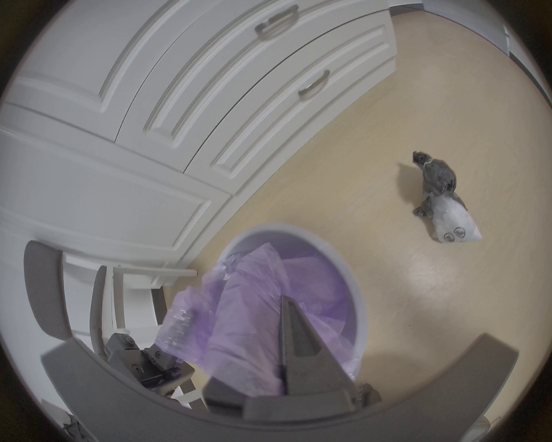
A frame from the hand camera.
What's the camera depth reading for the spot at pixel 154,166?
28.2 cm
In terms of distance to the camera, which is greater: the spot at pixel 237,179 or the spot at pixel 265,102?
The spot at pixel 237,179
How far off is the spot at pixel 157,111 from whoever took this picture?
20.0 cm
Compared with the spot at pixel 401,179, is the spot at pixel 306,182 closer to the camera?
No
Tell me if the spot at pixel 279,206 is nearer to the camera than 90 cm.
Yes
